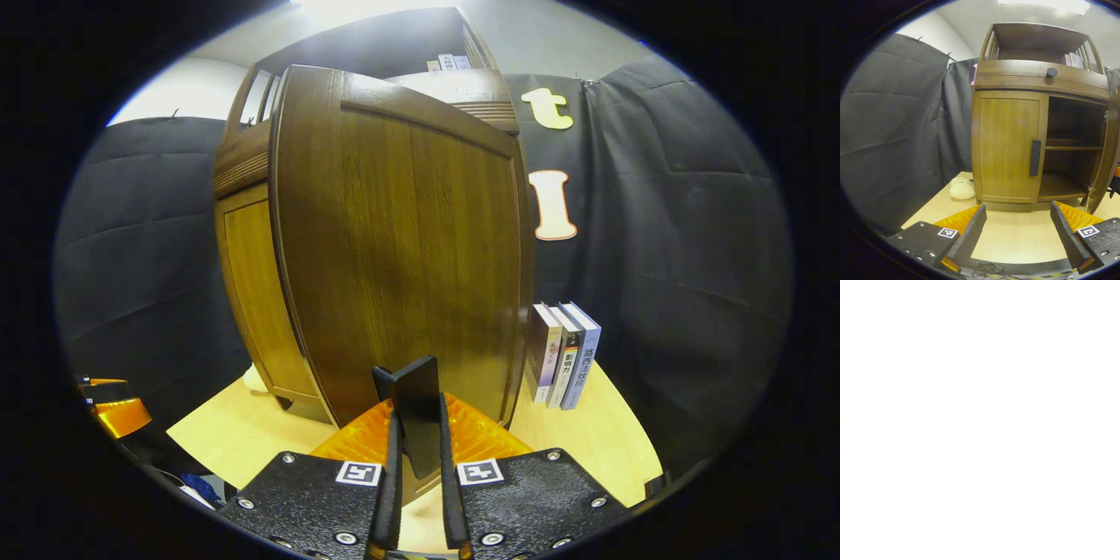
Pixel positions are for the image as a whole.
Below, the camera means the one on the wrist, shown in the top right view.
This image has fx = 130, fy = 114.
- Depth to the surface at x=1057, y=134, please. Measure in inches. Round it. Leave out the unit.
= 29
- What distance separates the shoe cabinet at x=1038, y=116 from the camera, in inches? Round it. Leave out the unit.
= 16
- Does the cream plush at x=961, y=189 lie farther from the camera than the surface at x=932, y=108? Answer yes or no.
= no
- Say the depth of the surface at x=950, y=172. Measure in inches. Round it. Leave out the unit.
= 51
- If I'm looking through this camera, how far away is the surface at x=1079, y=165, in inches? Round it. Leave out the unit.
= 22
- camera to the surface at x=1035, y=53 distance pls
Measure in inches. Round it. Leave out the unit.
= 24
